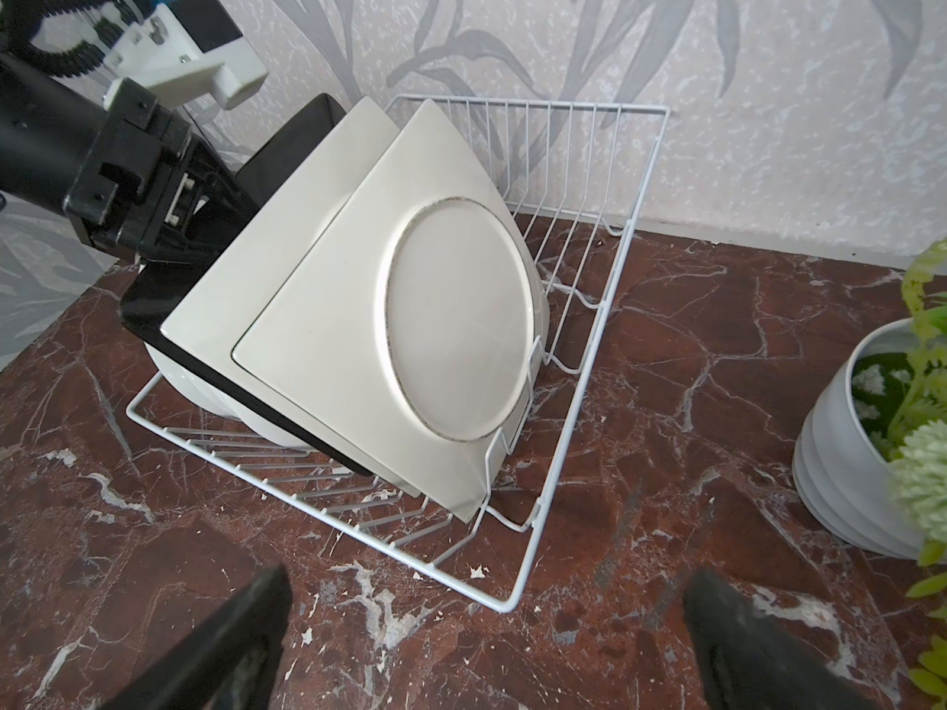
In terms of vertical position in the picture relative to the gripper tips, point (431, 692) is further down.
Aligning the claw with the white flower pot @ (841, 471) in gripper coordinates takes 0.22 metres right and 0.08 metres down.
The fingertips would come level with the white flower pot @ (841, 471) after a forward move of 0.12 metres.
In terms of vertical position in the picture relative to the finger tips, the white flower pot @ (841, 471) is further up.
